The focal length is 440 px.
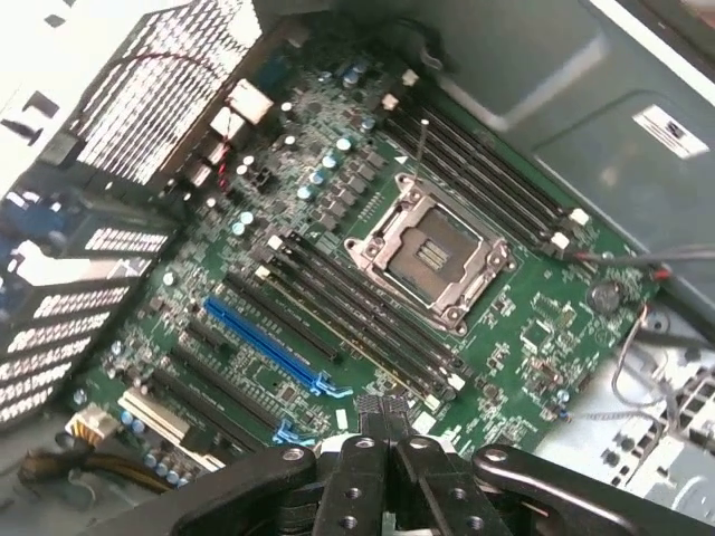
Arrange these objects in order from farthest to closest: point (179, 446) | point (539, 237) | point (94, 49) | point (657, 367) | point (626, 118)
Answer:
point (657, 367) → point (539, 237) → point (179, 446) → point (626, 118) → point (94, 49)

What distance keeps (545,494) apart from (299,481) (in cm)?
5.1

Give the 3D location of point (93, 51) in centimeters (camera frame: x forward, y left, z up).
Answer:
(14.2, 8.6, 7.3)

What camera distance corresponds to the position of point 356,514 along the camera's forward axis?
0.075m

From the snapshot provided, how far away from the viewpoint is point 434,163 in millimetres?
294

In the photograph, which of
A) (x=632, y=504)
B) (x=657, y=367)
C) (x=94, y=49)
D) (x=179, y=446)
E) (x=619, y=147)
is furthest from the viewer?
(x=657, y=367)

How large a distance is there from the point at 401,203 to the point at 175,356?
18.0 centimetres

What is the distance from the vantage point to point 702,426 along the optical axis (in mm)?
290

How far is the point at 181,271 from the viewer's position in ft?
0.967

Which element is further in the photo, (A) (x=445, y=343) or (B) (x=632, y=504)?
(A) (x=445, y=343)

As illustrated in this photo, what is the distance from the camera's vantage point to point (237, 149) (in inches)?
11.21

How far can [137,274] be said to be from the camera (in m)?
0.280

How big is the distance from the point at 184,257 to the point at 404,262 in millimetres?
148

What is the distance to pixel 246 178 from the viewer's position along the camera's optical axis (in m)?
0.293

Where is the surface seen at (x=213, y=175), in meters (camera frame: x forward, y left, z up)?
(0.286, 0.093, 0.064)

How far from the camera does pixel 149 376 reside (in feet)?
0.944

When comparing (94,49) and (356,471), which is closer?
(356,471)

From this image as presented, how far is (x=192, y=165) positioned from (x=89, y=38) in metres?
0.136

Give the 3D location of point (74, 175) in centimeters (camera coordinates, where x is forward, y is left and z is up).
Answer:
(19.1, 12.3, 4.3)

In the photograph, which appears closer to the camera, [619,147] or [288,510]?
[288,510]

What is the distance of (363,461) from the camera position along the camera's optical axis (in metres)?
0.097

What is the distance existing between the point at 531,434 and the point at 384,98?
0.249m

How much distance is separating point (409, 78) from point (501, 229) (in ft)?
0.382
